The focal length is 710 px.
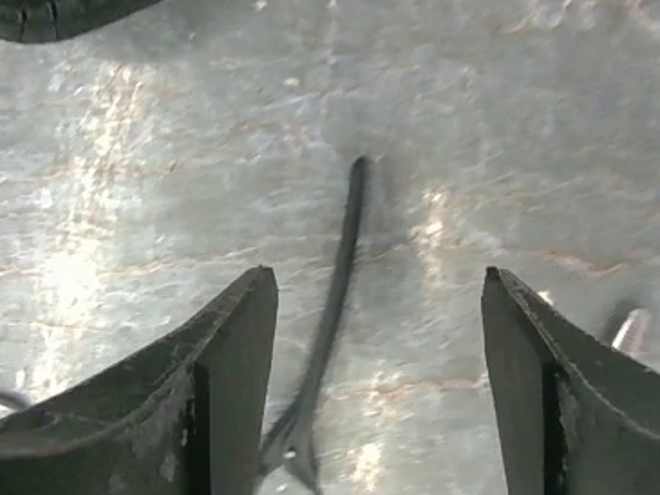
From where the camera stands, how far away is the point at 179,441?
83 mm

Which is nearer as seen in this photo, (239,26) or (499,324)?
(499,324)

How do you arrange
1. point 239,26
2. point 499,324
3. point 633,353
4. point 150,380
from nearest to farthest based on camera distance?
point 150,380, point 499,324, point 239,26, point 633,353

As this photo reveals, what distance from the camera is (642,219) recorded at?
0.237 meters

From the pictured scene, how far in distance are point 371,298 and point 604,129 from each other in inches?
3.86

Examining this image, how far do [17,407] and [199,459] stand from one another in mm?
177

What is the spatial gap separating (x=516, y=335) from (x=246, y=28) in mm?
151

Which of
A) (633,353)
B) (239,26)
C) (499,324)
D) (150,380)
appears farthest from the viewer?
(633,353)

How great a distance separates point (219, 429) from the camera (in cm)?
10.2

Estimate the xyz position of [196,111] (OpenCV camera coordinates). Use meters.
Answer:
(-0.043, -0.044, 0.229)

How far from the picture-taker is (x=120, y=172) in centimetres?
23.2

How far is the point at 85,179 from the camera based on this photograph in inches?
9.15

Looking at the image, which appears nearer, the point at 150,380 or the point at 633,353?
the point at 150,380

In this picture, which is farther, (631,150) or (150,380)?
(631,150)

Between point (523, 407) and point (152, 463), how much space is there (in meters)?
0.057

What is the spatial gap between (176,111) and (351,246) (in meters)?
0.072

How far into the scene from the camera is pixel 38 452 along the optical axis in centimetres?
5.8

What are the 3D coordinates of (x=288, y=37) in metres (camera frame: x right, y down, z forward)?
(-0.013, -0.068, 0.224)

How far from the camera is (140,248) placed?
237 mm

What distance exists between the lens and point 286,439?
0.249m

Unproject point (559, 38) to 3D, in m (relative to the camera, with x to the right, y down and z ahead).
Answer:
(0.077, -0.070, 0.225)

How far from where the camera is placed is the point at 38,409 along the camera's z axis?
0.086 meters

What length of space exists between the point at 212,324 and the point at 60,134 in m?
0.142
